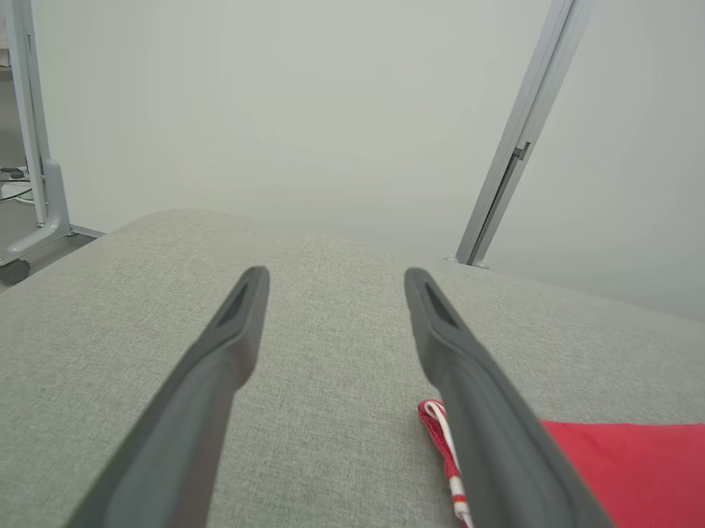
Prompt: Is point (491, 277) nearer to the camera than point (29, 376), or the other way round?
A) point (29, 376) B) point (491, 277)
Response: A

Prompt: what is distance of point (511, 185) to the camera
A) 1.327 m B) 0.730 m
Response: B

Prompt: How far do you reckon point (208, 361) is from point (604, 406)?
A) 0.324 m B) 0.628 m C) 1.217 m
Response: A

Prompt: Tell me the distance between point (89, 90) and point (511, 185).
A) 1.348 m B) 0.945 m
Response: B

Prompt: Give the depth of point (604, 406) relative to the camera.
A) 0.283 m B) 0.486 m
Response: A

